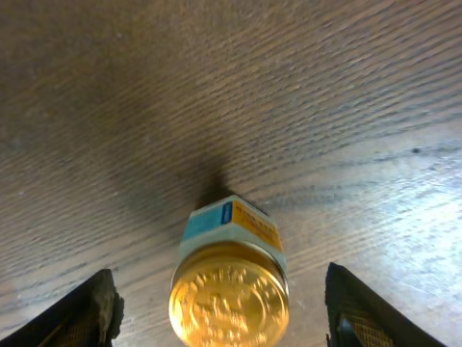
How far do I shift left or right to line up with the gold-lidded jar near (228,309)? Reply in plain English.
The side offset from the fingertips to the gold-lidded jar near (228,309) works out to 0.7 centimeters right.
